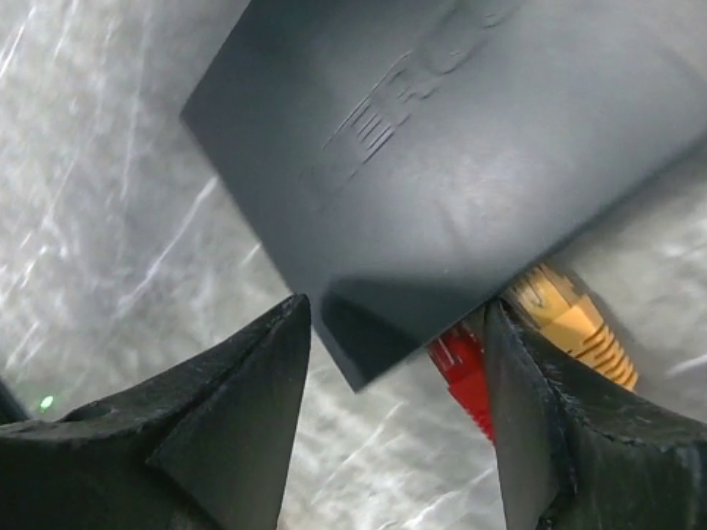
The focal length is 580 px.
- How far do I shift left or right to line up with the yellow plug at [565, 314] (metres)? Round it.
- 0.04 metres to the right
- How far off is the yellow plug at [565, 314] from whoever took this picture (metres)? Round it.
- 0.13 metres
